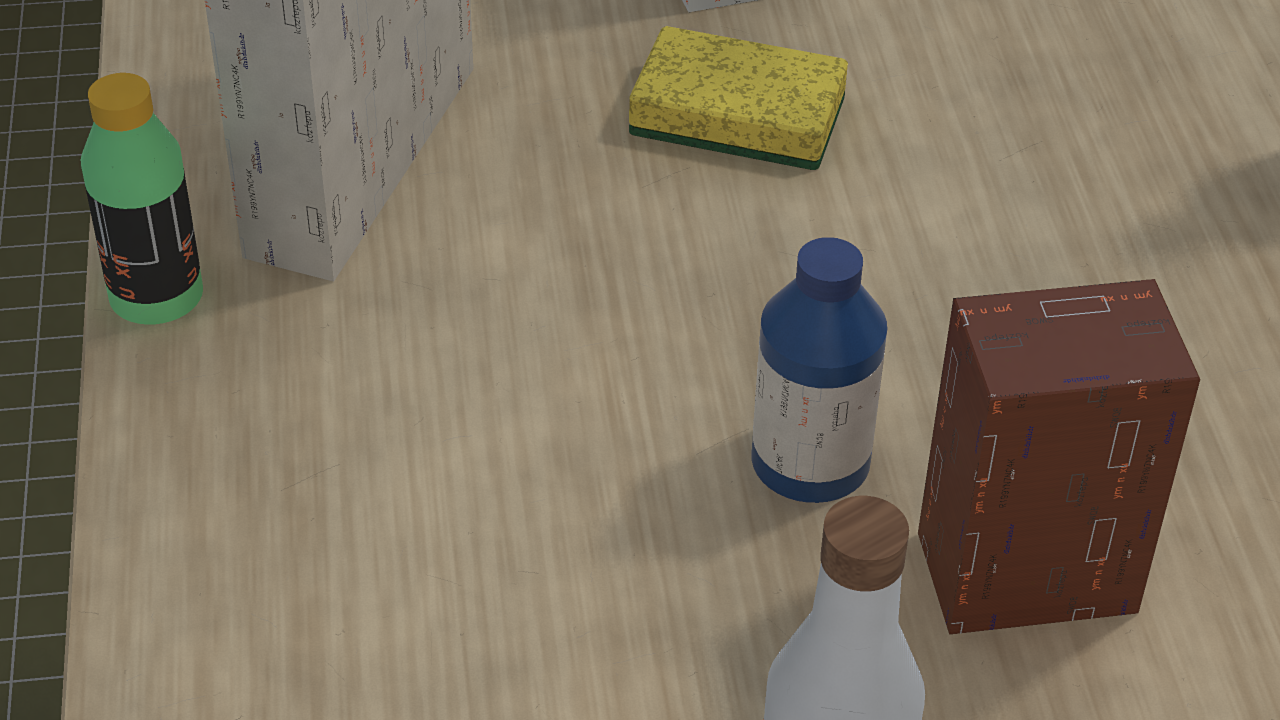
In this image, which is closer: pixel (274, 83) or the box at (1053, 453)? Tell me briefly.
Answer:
The box at (1053, 453), I think.
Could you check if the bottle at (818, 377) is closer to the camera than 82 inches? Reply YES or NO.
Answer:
YES
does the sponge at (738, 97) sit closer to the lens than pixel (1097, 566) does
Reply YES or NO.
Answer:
NO
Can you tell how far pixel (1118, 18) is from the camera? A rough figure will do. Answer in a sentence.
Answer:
Pixel (1118, 18) sits about 55 inches away.
